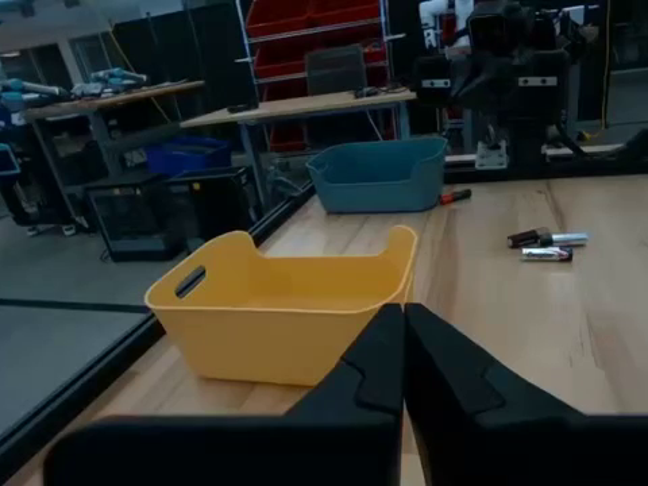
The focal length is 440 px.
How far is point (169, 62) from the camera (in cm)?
403.6
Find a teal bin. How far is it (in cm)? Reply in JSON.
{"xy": [402, 189], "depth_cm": 62.7}
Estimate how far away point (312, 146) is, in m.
3.60
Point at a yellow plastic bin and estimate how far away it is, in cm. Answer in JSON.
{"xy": [265, 324], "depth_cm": 30.2}
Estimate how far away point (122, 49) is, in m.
4.16
